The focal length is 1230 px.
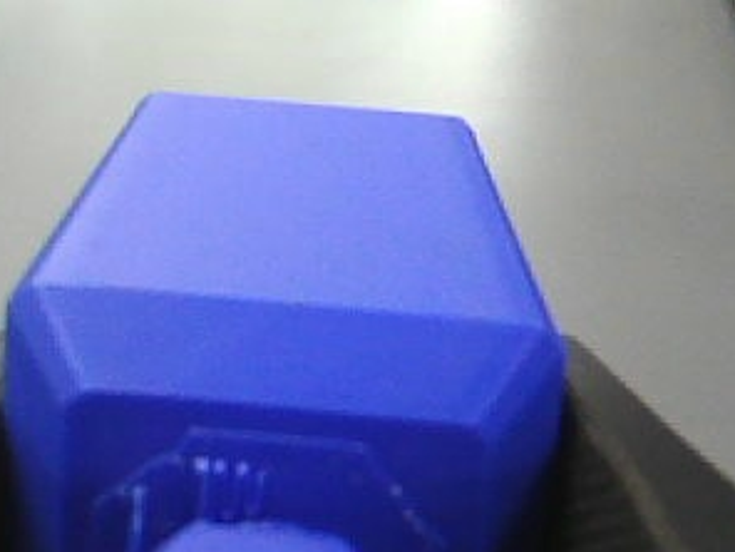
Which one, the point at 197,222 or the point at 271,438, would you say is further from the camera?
the point at 197,222

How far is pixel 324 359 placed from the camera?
9.6cm

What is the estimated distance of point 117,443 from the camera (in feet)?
0.300

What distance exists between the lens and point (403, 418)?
0.092 meters

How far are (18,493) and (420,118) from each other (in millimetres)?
88

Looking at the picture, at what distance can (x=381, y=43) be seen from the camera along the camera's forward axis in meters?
2.449

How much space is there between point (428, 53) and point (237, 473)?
2362 mm

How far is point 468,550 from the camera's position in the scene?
96 millimetres

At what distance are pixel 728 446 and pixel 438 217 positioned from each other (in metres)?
1.513

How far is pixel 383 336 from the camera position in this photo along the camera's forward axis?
99 millimetres

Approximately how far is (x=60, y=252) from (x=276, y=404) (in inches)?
1.12

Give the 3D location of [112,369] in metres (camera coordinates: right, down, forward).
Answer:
(-0.019, 0.007, 0.093)

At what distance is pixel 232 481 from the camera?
0.302 feet

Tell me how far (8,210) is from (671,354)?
3.415ft

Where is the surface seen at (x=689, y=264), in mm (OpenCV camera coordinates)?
(467, -20, 1847)

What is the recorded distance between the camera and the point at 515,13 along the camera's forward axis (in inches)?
100.09

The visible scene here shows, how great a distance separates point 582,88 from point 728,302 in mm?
642

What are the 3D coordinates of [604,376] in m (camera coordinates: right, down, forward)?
(0.021, 0.009, 0.116)

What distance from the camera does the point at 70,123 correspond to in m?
2.186
